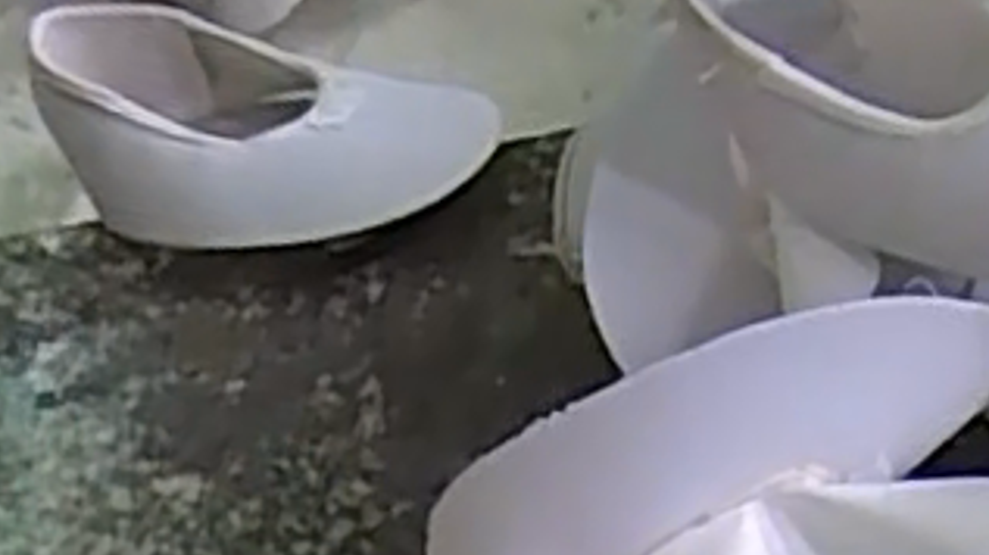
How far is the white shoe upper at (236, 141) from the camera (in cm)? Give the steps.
Opposite edges: (27, 31), (490, 159)
Real size ≈ 16.2 cm
Size in the image = √((490 - 27)² + (159 - 31)²) = 480 px
Focal length ≈ 1820 px
Depth = focal length × real size / size in the image = 1820 × 16.2 / 480 = 61.4 cm
